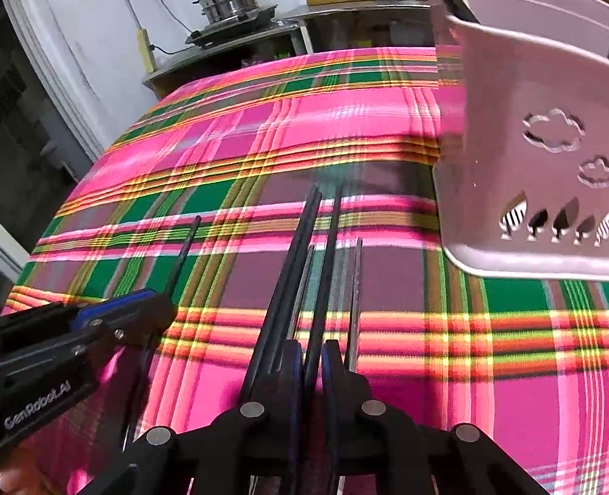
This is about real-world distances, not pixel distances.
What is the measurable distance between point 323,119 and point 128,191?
21.1cm

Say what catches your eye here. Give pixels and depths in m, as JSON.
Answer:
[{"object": "pink utensil basket", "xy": [556, 181], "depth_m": 0.084}, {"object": "black chopstick", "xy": [327, 259], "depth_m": 0.158}]

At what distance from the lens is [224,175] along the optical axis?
0.240 meters

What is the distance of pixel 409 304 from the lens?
13.0cm

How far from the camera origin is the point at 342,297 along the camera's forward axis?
0.141m

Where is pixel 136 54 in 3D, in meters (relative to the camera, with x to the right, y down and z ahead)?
(-0.746, -0.888, 1.003)

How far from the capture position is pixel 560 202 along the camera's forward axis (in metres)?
0.090

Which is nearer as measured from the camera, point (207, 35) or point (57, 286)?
point (57, 286)

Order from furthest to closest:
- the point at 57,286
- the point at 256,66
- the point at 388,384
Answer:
the point at 256,66
the point at 57,286
the point at 388,384

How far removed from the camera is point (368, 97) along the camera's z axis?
27.0cm

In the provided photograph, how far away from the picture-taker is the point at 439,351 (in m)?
0.112

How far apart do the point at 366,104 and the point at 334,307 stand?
0.208 m

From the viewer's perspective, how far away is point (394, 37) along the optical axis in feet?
3.647

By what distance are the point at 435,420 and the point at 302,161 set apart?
189 millimetres

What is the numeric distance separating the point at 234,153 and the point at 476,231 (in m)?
0.210

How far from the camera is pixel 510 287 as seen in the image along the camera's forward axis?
0.120 m

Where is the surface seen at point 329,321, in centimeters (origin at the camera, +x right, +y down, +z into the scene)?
(1.1, 3.4, 13.5)

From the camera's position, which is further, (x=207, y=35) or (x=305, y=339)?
(x=207, y=35)
